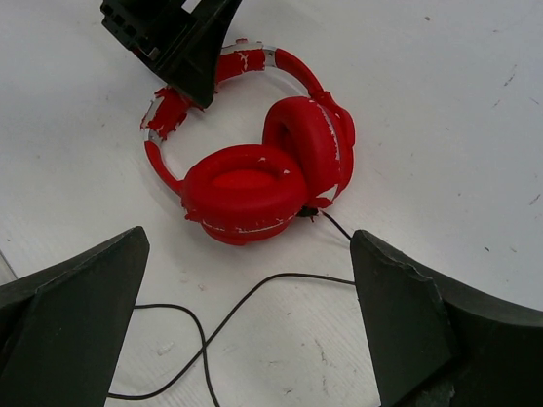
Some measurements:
**Are the gripper and the headphones near [246, 191] aligned to within 3.2 cm? (yes/no)**
no

**Along the line the hand is pointing, how far ahead of the fingertips does the headphones near [246, 191] lie?**
The remaining forward travel before the fingers are even with the headphones near [246, 191] is 8.9 cm.

